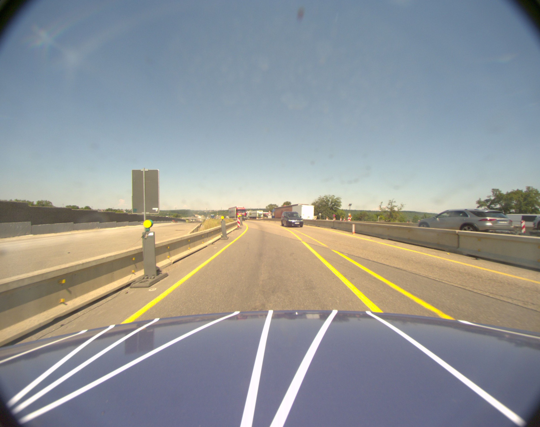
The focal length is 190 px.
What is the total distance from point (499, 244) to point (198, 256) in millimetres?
9748

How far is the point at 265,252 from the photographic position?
27.0ft

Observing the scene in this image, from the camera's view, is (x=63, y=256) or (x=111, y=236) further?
(x=111, y=236)

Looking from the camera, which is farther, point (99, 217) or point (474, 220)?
point (99, 217)

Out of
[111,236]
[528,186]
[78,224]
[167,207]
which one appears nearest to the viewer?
[167,207]

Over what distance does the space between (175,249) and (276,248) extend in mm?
4260

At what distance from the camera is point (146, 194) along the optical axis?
856 centimetres

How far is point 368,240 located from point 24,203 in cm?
4649

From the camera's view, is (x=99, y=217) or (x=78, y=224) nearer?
(x=78, y=224)

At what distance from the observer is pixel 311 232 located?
16.1m

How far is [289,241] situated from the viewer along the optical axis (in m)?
10.9

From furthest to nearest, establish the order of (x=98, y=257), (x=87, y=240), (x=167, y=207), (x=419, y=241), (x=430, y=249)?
(x=87, y=240) > (x=98, y=257) > (x=167, y=207) > (x=419, y=241) > (x=430, y=249)

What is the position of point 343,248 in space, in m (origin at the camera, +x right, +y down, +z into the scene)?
(3.21, 1.45, 8.36)

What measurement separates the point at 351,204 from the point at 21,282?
34.2 m

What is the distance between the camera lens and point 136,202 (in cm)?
855

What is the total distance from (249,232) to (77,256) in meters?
11.2

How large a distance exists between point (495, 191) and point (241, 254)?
67582mm

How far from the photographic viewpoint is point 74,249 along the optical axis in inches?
553

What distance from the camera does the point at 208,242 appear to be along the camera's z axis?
32.7 feet

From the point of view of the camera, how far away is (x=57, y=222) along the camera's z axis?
35.1 meters

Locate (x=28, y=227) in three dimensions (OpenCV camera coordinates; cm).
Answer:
(-3704, 176, 2897)

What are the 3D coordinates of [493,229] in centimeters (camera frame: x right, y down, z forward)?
(1207, 77, 1029)

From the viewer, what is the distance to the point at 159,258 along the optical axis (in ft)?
18.4
